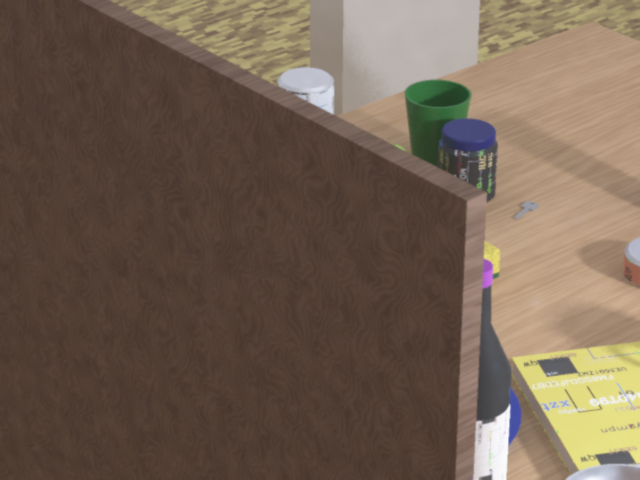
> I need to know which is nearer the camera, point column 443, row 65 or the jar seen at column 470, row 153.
the jar seen at column 470, row 153
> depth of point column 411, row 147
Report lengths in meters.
approximately 2.93 metres
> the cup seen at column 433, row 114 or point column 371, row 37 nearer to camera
the cup seen at column 433, row 114
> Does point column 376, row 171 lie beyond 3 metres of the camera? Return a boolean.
false
